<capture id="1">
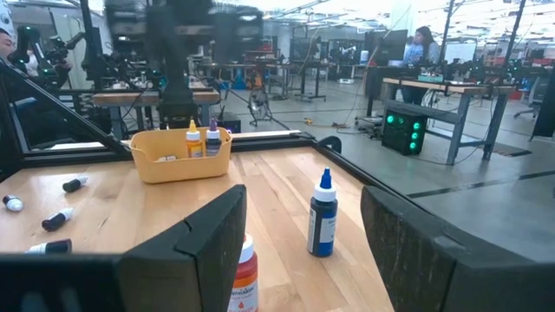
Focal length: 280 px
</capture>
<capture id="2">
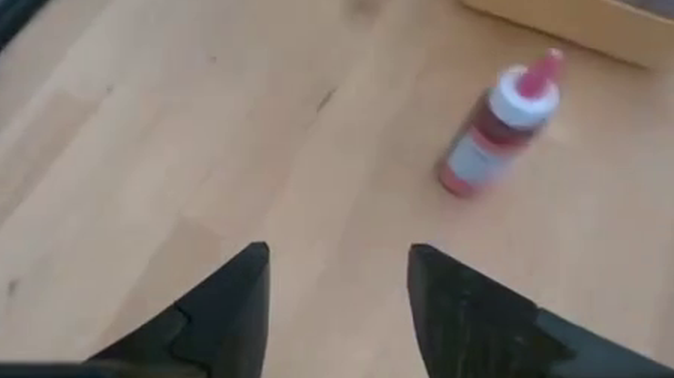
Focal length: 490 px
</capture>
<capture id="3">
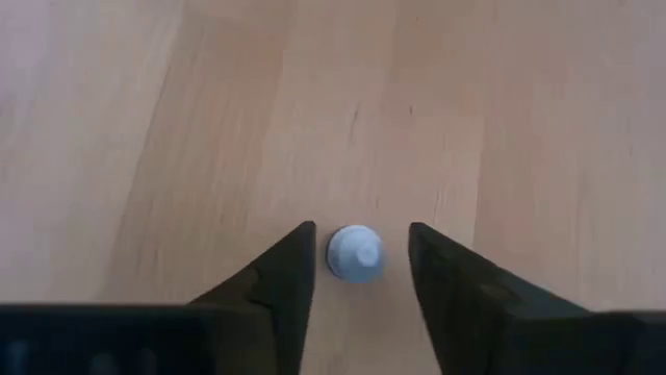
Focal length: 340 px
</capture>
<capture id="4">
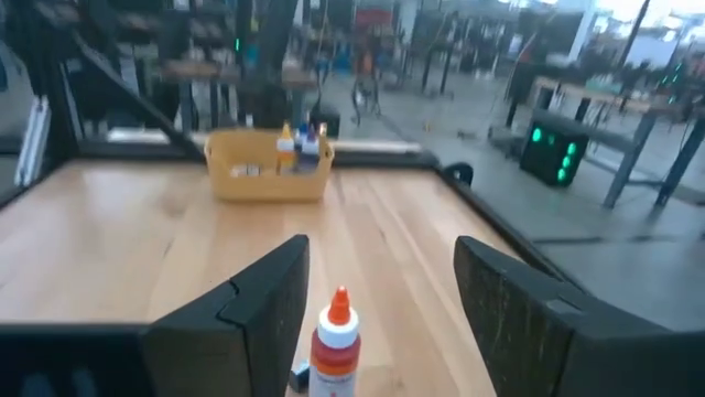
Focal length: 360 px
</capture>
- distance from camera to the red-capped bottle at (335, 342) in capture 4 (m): 0.234
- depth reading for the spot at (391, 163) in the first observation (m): 3.168
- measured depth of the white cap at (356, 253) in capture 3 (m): 0.111
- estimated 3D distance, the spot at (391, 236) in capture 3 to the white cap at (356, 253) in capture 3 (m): 0.029
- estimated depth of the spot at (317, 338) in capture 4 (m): 0.240
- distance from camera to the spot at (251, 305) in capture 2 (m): 0.086
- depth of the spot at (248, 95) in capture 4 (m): 0.650
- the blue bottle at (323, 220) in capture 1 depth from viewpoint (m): 0.357
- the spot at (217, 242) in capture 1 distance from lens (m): 0.073
